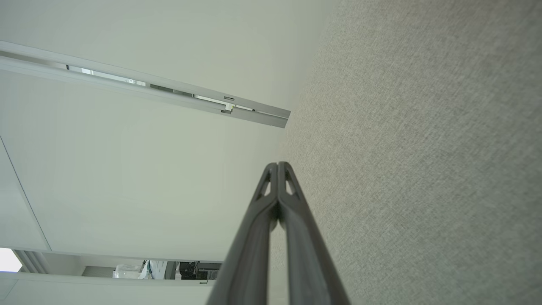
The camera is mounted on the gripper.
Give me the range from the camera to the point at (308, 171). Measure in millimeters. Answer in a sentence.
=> The range from the camera to the point at (308, 171) is 287 mm.
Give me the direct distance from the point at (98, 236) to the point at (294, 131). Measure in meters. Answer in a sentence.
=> The Euclidean distance from the point at (98, 236) to the point at (294, 131) measures 1.241 m.
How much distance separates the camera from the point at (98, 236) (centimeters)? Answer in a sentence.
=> Relative to the camera, the point at (98, 236) sits at a depth of 104.2 cm.
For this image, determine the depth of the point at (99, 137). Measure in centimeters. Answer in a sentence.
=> From the viewpoint of this photo, the point at (99, 137) is 75.1 cm away.
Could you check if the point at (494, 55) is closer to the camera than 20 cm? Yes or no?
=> Yes
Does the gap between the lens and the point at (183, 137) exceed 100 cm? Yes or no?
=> No
